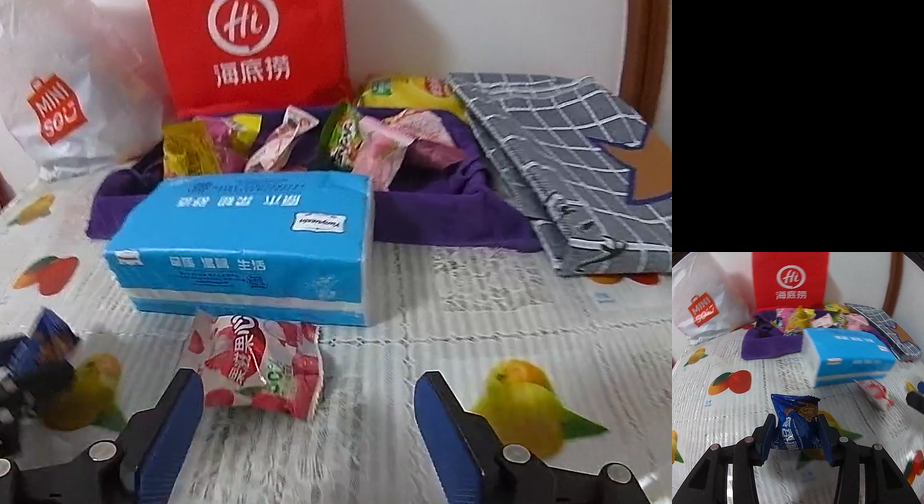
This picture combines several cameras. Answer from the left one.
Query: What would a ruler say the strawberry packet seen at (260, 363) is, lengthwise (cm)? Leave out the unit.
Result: 7.5
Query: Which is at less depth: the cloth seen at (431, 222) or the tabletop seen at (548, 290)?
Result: tabletop
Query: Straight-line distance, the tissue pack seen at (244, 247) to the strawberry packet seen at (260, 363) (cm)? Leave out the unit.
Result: 5.9
